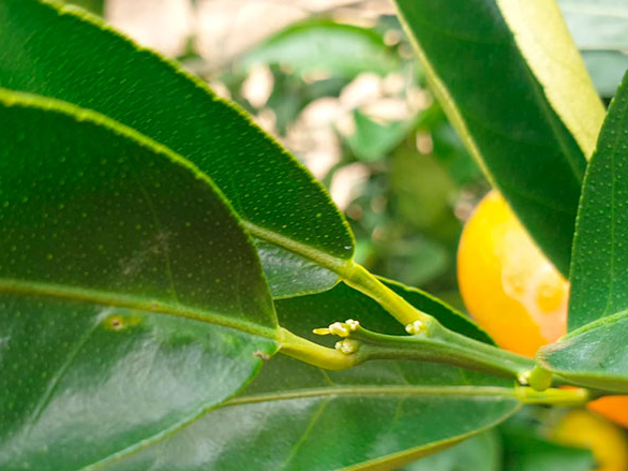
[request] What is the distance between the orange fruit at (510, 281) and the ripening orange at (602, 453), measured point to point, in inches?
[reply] 7 inches.
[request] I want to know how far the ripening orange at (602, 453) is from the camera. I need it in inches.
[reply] 15 inches.
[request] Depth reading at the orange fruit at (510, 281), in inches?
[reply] 8 inches.
